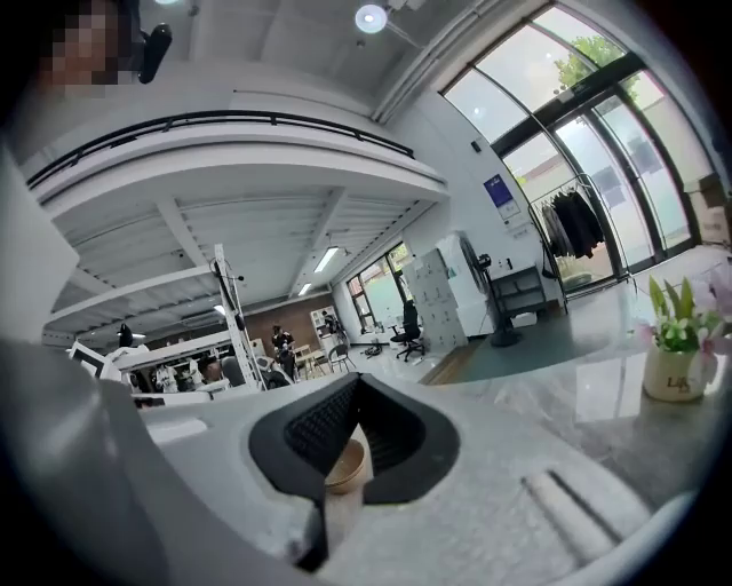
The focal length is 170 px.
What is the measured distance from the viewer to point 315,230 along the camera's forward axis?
2933 mm

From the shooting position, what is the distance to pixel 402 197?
115.11 inches

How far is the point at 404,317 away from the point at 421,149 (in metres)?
3.726

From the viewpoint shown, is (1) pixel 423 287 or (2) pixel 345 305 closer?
(1) pixel 423 287

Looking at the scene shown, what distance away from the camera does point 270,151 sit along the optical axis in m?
1.170

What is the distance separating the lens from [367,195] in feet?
8.355

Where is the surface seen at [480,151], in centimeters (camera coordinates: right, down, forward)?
(195.7, -226.9, 205.9)

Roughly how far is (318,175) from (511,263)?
2.929 metres

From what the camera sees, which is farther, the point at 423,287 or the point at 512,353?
the point at 423,287

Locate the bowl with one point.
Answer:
(344, 464)

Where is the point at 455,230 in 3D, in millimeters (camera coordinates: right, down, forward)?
(1629, -1027, 2704)

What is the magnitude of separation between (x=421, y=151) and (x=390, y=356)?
463.0 centimetres

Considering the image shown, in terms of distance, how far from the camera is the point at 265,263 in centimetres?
346.0

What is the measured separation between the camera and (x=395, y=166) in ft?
6.774

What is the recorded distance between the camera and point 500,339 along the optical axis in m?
1.839

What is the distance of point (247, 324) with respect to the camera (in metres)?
5.026

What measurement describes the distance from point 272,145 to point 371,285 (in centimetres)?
471.0

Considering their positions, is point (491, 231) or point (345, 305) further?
point (345, 305)
